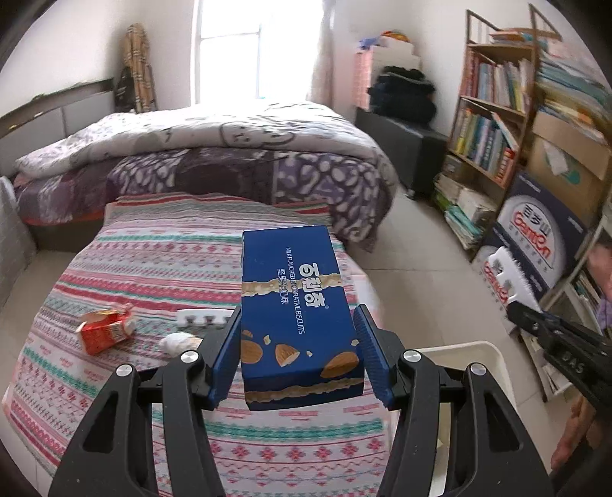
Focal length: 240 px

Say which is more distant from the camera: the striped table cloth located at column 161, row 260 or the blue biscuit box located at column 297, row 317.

striped table cloth

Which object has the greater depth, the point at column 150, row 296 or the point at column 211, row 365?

point at column 150, row 296

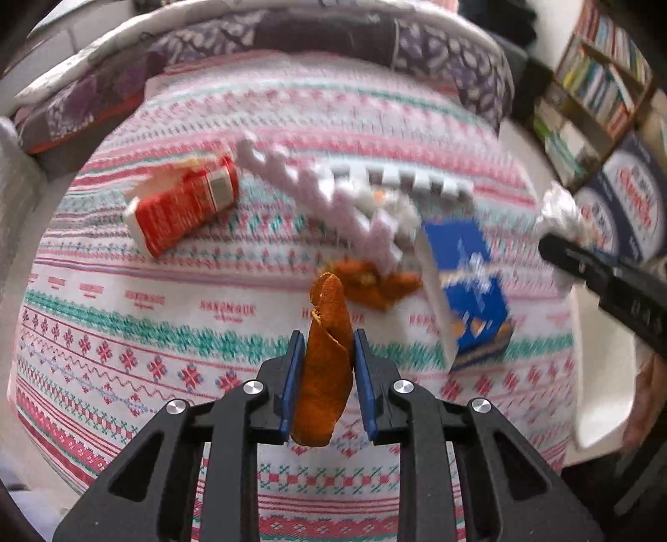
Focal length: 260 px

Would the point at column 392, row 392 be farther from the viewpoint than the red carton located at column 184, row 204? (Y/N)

N.

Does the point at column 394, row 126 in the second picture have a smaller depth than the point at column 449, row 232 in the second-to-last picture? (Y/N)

Y.

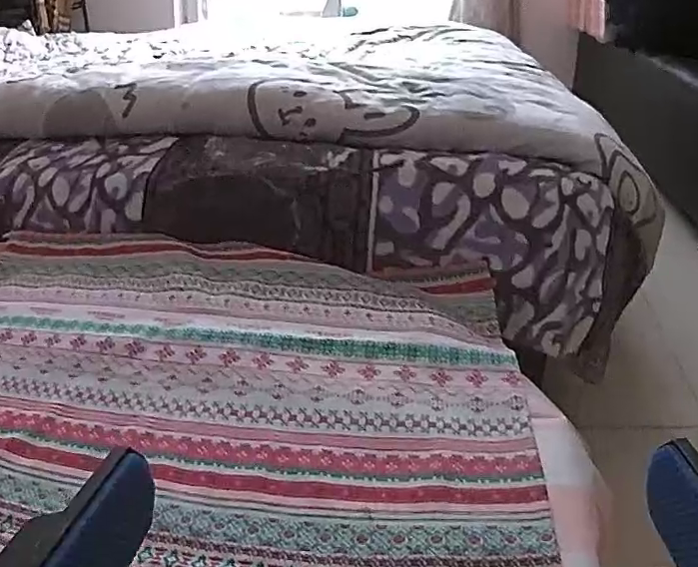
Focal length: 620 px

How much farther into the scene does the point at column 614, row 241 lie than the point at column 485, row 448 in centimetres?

26.1

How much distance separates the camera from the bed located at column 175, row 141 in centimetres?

75.6

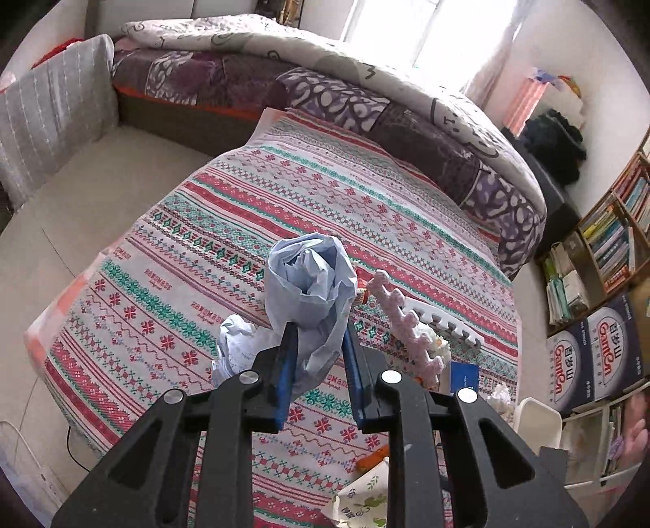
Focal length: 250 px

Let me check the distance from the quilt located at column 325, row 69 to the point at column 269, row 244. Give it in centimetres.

55.3

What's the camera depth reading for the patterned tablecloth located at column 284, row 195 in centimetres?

35.0

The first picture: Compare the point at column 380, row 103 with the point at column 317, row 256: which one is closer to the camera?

point at column 317, row 256

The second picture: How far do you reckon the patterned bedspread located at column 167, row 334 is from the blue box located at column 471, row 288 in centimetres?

21.2

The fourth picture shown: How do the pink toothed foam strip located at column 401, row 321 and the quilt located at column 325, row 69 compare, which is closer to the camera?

pink toothed foam strip

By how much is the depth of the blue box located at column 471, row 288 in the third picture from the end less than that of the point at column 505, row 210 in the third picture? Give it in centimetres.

48.2

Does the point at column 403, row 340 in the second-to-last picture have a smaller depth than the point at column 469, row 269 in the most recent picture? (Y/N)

N.

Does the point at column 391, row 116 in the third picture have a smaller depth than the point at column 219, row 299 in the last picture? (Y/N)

N.

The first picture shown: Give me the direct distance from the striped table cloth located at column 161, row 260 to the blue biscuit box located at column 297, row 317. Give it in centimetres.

36.0

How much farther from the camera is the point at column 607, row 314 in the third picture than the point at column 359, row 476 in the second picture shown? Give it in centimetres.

55.1

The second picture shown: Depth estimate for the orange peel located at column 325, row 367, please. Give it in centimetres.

10.3

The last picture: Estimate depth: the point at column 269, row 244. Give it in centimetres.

29.9

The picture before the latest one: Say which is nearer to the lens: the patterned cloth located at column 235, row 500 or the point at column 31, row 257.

patterned cloth located at column 235, row 500

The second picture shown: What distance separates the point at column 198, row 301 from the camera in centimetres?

16.0

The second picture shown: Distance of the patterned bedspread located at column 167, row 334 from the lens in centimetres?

14.8

